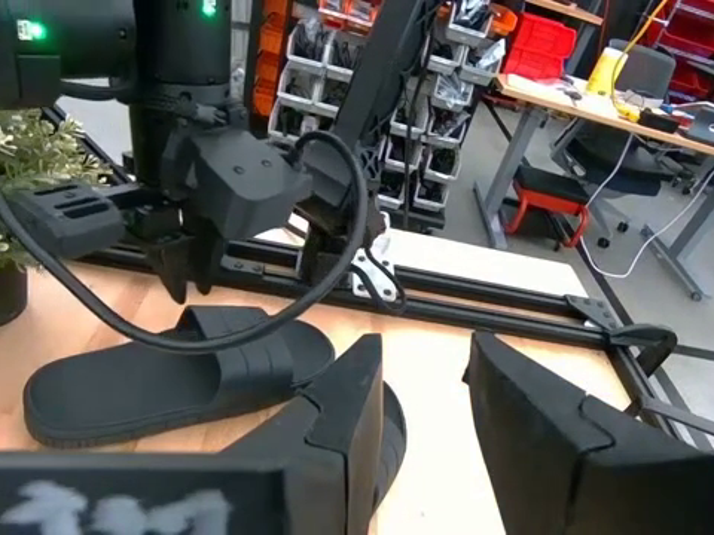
In this image, pixel (21,324) is behind pixel (131,489) by roughly 0.392 metres.
Going straight from pixel (438,474) to pixel (421,462) covers 0.017 metres.
The extra depth of pixel (632,292) over pixel (509,400) is 2.341 metres.
From the viewpoint of this photo, pixel (682,342) is 2.143 metres away.
